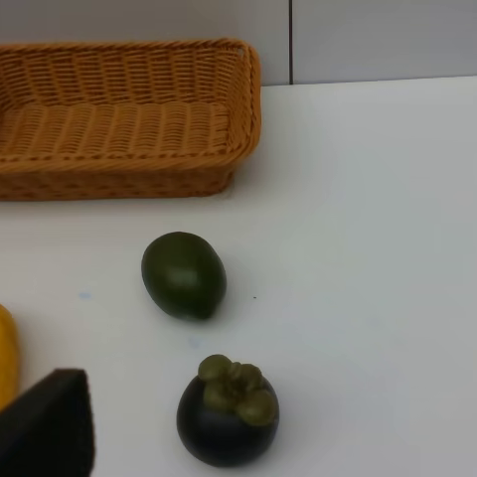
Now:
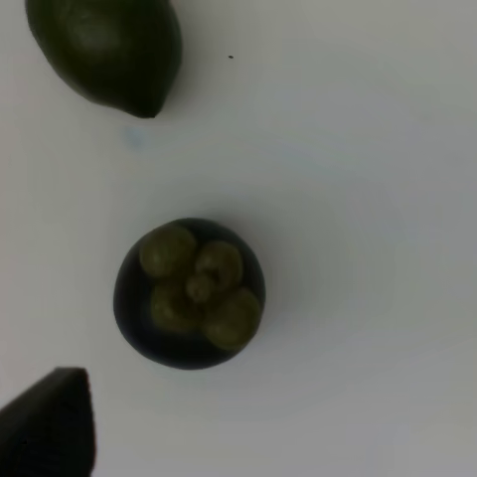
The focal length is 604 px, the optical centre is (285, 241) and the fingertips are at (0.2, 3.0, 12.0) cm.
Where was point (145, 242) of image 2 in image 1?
[202, 364]
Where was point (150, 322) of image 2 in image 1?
[201, 415]
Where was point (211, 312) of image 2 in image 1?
[242, 401]
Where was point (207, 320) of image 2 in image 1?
[239, 405]
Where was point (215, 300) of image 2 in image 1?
[245, 394]
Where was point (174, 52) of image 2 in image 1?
[222, 282]
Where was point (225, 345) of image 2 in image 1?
[252, 421]
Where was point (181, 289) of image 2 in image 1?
[223, 385]
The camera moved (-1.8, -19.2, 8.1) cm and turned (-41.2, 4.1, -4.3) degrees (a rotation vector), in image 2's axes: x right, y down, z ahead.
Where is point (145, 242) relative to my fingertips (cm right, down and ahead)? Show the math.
Match in image 1: (202, 364)
Lens distortion: small
Corrected for the turn = (202, 364) rotated by (41.2, -4.1, 4.3) degrees = (150, -115)
Parallax in y = -115 - 242 = -357 px
Pixels from centre = -115 - 241 = -356 px
Depth = (focal length * move down - pixels from centre * move ahead) / parallax = (604 * (-19.2) - (-356) * 8.1) / (-357) = (-11596.8 - (-2883.6)) / (-357) = -8713.2 / (-357) = 24.4 cm
Right of the camera = (x - centre x) * depth / focal length = (145 - 285) * 24.4 / 604 = -5.7 cm
Down from the camera = (y - centre y) * depth / focal length = (242 - 241) * 24.4 / 604 = 0.0 cm
Offset = (right, down, depth) - fingertips = (-5.7, 0.0, 24.4) - (0.2, 3.0, 12.0) = (-5.9, -3.0, 12.4) cm
Between the fingers? no
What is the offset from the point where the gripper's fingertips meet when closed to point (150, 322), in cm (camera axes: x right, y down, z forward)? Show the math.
Match in image 1: (201, 415)
Lens distortion: small
Corrected for the turn = (201, 415) rotated by (41.2, -4.1, 4.3) degrees = (151, -53)
Parallax in y = -53 - 322 = -375 px
Pixels from centre = -53 - 241 = -294 px
Depth = (focal length * move down - pixels from centre * move ahead) / parallax = (604 * (-19.2) - (-294) * 8.1) / (-375) = (-11596.8 - (-2381.4)) / (-375) = -9215.4 / (-375) = 24.6 cm
Right of the camera = (x - centre x) * depth / focal length = (150 - 285) * 24.6 / 604 = -5.5 cm
Down from the camera = (y - centre y) * depth / focal length = (322 - 241) * 24.6 / 604 = 3.3 cm
Offset = (right, down, depth) - fingertips = (-5.5, 3.3, 24.6) - (0.2, 3.0, 12.0) = (-5.7, 0.3, 12.6) cm
Between the fingers? no
